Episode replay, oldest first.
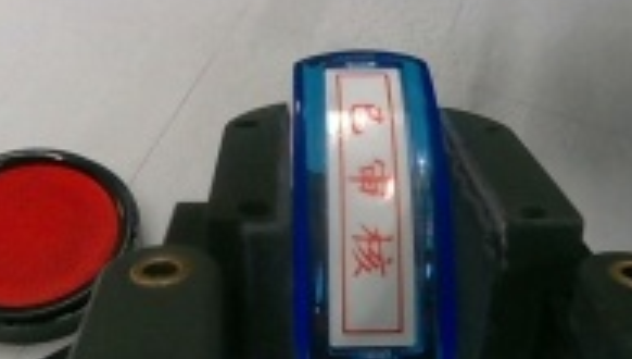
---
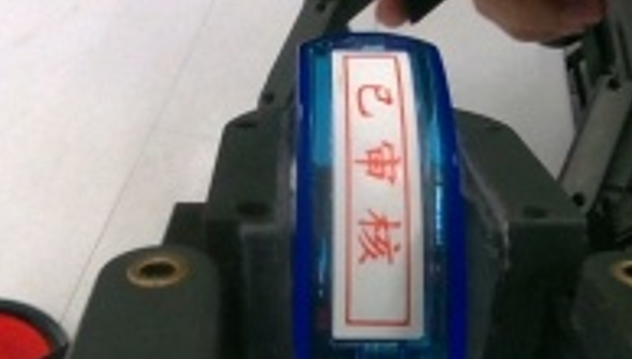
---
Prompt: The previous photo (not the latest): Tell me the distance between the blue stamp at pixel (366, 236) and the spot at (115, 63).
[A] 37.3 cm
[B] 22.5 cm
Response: B

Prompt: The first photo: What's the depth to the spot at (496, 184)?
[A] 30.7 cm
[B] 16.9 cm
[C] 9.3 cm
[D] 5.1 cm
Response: C

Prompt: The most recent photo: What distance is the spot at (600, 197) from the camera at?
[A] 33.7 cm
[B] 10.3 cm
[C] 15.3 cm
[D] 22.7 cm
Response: C

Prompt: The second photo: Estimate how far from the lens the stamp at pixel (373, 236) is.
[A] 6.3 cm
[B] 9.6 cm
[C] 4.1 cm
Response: B

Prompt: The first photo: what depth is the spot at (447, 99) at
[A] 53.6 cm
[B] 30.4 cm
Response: B

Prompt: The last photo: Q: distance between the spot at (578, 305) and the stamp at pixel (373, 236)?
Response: 2.8 cm.

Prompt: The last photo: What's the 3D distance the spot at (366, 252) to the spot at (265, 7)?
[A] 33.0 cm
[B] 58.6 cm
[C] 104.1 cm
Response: A

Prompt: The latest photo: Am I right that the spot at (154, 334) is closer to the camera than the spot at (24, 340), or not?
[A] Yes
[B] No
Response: A

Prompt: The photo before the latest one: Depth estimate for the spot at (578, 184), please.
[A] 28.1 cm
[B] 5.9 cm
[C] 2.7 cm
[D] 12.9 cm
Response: A

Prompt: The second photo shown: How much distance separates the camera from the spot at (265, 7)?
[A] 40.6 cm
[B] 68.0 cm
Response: A

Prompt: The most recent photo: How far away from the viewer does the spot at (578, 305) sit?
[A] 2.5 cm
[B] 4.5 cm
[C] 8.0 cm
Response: C

